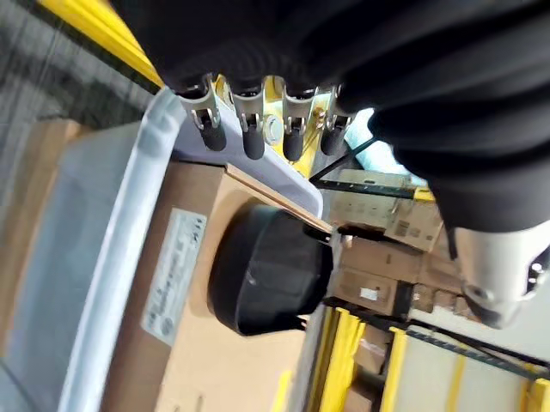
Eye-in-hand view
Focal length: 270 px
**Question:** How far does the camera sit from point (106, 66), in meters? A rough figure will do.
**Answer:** Roughly 0.57 m from the viewpoint.

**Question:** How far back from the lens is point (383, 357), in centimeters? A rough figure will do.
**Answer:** Close to 176 cm.

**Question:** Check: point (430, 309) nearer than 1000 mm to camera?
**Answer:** no

